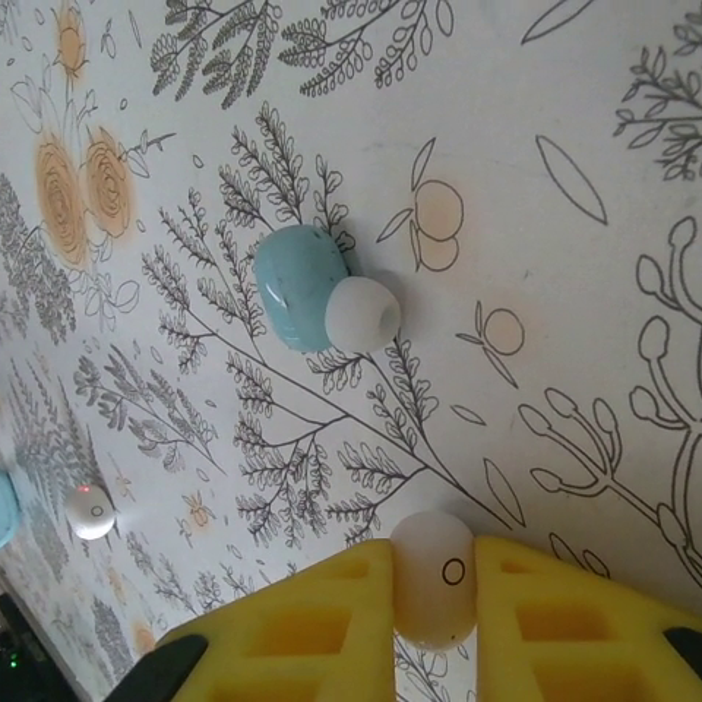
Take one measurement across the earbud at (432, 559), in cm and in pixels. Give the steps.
Real span ≈ 2.1 cm
Edge pixels: (429, 510), (439, 649)
Apparent span = √((439 - 429)² + (649 - 510)²) = 139 px
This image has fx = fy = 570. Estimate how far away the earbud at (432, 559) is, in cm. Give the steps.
Distance from the camera = focal length · real span / apparent span = 570 · 2.1 / 139 = 8.6 cm
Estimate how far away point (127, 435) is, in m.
0.197
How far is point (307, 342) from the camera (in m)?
0.094
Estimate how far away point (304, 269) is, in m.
0.090
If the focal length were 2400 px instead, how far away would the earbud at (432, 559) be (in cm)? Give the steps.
Distance from the camera = focal length · real span / apparent span = 2400 · 2.1 / 139 = 36.3 cm
